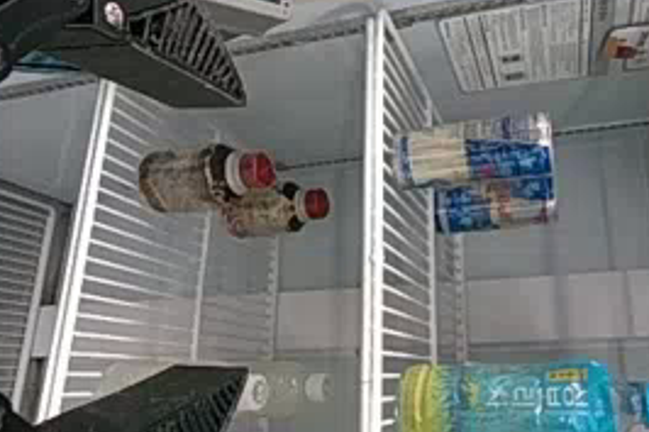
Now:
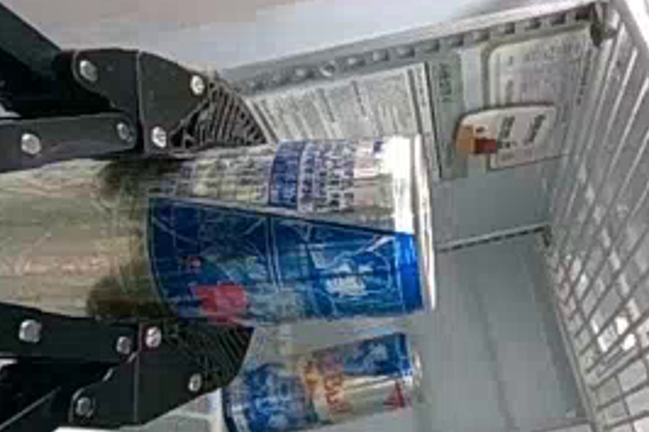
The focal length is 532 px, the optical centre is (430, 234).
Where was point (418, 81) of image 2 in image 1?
[585, 5]
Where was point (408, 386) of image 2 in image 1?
[550, 210]
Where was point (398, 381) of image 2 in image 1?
[544, 206]
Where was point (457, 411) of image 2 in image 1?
[574, 249]
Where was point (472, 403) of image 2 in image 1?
[586, 245]
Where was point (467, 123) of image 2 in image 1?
[614, 35]
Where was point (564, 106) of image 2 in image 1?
out of view
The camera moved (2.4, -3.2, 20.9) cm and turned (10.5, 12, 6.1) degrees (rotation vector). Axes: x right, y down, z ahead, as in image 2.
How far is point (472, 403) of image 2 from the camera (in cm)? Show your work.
In image 1: (586, 245)
Lens distortion: small
Corrected for the turn = (586, 245) rotated by (-10.5, -12, -6.1) degrees = (477, 331)
Disparity in y = 331 - 403 = -72 px
Pixels from centre = 331 - 234 = 97 px
Depth = (focal length * move down - pixels from centre * move ahead) / disparity = (532 * (-3.2) - 97 * 20.9) / (-72) = (-1702.4 - 2027.3) / (-72) = -3729.7 / (-72) = 51.8 cm
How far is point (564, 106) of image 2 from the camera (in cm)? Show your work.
In image 1: out of view, so can't triangulate
Depth ≈ 36.3 cm
